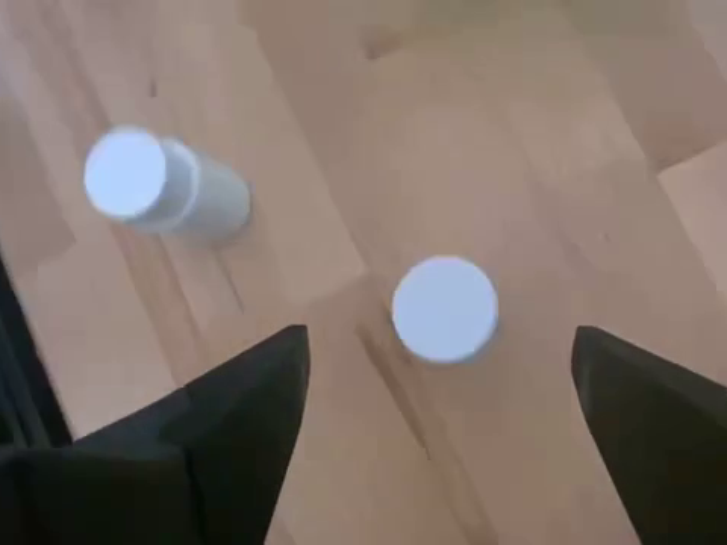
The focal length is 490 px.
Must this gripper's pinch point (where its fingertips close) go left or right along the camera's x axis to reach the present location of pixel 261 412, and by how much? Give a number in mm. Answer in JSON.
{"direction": "left", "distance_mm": 36}

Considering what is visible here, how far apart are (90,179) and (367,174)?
0.121 meters

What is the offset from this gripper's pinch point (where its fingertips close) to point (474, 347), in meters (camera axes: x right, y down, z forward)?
(0.019, 0.007, 0.056)

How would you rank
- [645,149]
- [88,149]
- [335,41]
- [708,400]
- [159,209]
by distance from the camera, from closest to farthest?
[708,400] → [159,209] → [645,149] → [335,41] → [88,149]

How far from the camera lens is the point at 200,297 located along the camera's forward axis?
0.892 feet

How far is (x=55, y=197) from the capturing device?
0.963 ft

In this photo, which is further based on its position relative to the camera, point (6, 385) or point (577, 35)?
point (6, 385)

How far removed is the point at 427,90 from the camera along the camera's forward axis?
0.244 metres

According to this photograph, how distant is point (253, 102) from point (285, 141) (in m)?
0.028

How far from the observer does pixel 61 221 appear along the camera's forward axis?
0.293m

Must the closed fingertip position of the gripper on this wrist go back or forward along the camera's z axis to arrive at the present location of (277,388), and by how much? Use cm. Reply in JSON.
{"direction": "back", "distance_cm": 2.1}

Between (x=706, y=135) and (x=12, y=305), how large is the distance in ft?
1.238

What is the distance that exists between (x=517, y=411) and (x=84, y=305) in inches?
9.59

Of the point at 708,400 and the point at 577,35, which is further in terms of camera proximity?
the point at 577,35

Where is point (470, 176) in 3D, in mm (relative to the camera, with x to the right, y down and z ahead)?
(53, -47, 238)

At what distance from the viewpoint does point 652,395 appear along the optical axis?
8.0 cm

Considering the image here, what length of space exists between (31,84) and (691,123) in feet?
1.170

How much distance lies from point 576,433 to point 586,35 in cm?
19.1

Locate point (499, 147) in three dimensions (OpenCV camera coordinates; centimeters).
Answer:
(6.6, -6.1, 23.5)

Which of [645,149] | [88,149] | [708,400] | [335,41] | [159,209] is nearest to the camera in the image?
[708,400]

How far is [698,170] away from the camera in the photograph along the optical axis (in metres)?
0.214

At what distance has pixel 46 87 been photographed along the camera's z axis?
296 mm

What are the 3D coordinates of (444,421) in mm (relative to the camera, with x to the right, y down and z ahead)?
(40, 74, 240)

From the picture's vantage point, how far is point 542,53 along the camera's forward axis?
231 millimetres

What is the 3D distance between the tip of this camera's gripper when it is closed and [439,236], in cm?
13.9

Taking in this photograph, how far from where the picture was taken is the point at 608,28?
0.736ft
